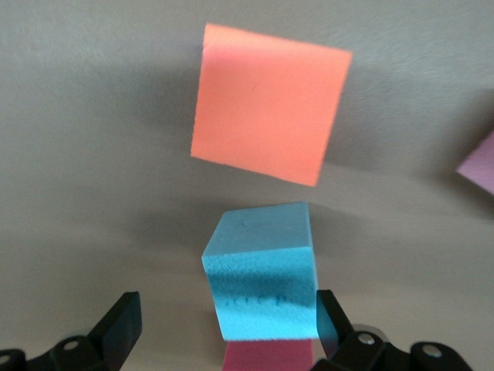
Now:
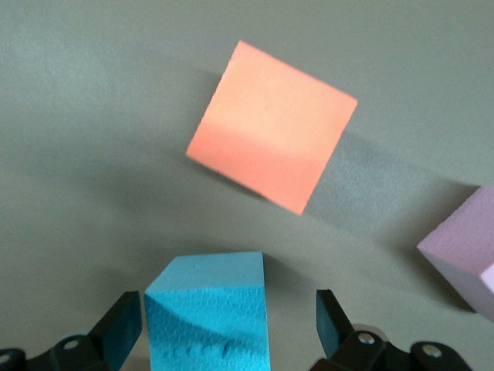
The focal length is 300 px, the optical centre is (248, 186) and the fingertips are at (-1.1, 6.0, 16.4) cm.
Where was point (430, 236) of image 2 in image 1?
[470, 160]
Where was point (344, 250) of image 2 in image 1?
[379, 189]
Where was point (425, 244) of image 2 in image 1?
[465, 168]
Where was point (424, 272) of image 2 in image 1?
[469, 193]
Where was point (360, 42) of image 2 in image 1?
out of view
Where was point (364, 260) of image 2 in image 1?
[402, 195]
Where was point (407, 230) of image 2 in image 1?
[444, 154]
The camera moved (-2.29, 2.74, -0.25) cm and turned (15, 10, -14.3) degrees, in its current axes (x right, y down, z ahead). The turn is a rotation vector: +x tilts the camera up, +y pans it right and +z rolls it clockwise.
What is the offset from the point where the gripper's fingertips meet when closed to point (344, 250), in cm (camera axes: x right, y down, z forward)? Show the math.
In image 1: (379, 189)
Lens distortion: small
With the camera's turn undone = (379, 189) rotated by (-15, -10, 14.3) degrees = (311, 293)
Disparity in y = 293 - 250 = 43 px
Pixels from centre = 293 - 186 = 107 px
Depth = (focal length * move down - pixels from centre * move ahead) / disparity = (300 * 2.74 - 107 * (-0.25)) / 43 = (822 - (-26.75)) / 43 = 848.75 / 43 = 19.7 cm
Right of the camera = (x - centre x) * depth / focal length = (344 - 248) * 19.7 / 300 = 6.3 cm
Down from the camera = (y - centre y) * depth / focal length = (250 - 186) * 19.7 / 300 = 4.2 cm
From the fingertips = (right, down, depth) - fingertips = (6.3, 4.2, 19.7) - (-1.1, 6.0, 16.4) = (7.4, -1.8, 3.3) cm
Between the fingers? no
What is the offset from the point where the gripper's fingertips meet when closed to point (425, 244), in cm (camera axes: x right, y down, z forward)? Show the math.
In image 1: (465, 168)
Lens distortion: small
With the camera's turn undone = (465, 168) rotated by (-15, -10, 14.3) degrees = (389, 290)
Disparity in y = 290 - 244 = 46 px
Pixels from centre = 290 - 186 = 104 px
Depth = (focal length * move down - pixels from centre * move ahead) / disparity = (300 * 2.74 - 104 * (-0.25)) / 46 = (822 - (-26)) / 46 = 848 / 46 = 18.4 cm
Right of the camera ~ 11.0 cm
Down from the camera ~ 3.6 cm
From the fingertips = (right, down, depth) - fingertips = (11.0, 3.6, 18.4) - (-1.1, 6.0, 16.4) = (12.1, -2.4, 2.0) cm
Between the fingers? no
